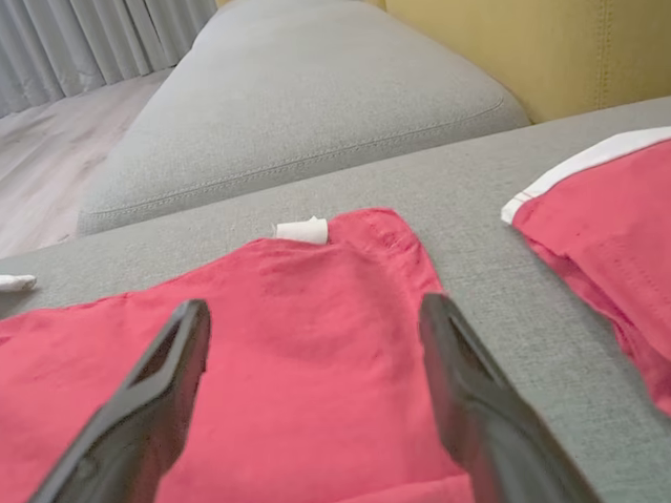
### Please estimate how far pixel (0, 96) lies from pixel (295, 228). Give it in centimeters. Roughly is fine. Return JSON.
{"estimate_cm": 401}

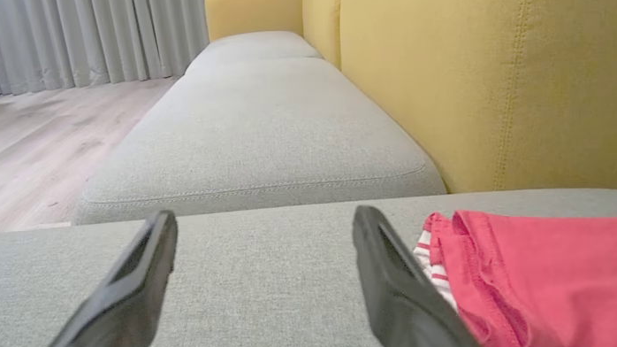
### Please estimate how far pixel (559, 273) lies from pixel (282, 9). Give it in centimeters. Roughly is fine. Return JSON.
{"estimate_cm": 270}

